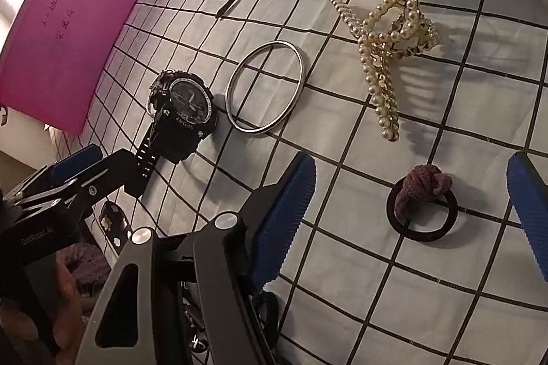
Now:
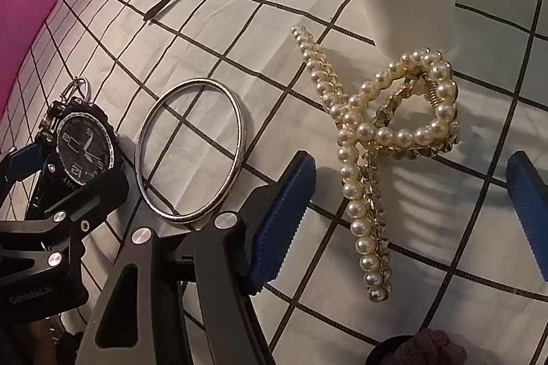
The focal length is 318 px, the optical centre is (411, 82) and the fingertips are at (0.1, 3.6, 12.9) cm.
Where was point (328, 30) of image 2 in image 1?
out of view
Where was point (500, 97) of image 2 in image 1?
[468, 15]
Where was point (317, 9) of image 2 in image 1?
out of view
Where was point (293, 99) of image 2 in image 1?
[334, 40]
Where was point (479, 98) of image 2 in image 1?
[453, 18]
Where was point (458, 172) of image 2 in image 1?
[441, 63]
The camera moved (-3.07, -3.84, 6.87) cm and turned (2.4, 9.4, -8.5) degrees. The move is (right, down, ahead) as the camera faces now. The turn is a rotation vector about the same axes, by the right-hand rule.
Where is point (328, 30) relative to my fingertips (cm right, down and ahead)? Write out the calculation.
Same point in image 1: out of view, so can't triangulate
Estimated depth ≈ 15.3 cm
Right of the camera = (x − centre x) × depth / focal length = (328 − 411) × 15.3 / 318 = -4.0 cm
Down from the camera = (y − centre y) × depth / focal length = (30 − 82) × 15.3 / 318 = -2.5 cm
From the fingertips = (right, down, depth) − fingertips = (-4.0, -2.5, 15.3) − (0.1, 3.6, 12.9) = (-4.1, -6.1, 2.4) cm
Between the fingers? no
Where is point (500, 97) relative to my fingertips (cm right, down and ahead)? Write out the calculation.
Same point in image 1: (468, 15)
Lens distortion: small
With the camera's turn undone = (468, 15) rotated by (-2.4, -9.4, 8.5) degrees = (423, 35)
Disparity in x = 423 − 500 = -77 px
Pixels from centre = 423 − 411 = 12 px
Depth = (focal length × move right − pixels from centre × move ahead) / disparity = (318 × (-3.07) − 12 × 6.87) / (-77) = (-976.26 − 82.44) / (-77) = -1058.7 / (-77) = 13.7 cm
Right of the camera = (x − centre x) × depth / focal length = (500 − 411) × 13.7 / 318 = 3.8 cm
Down from the camera = (y − centre y) × depth / focal length = (97 − 82) × 13.7 / 318 = 0.6 cm
From the fingertips = (right, down, depth) − fingertips = (3.8, 0.6, 13.7) − (0.1, 3.6, 12.9) = (3.7, -3.0, 0.8) cm
Between the fingers? no
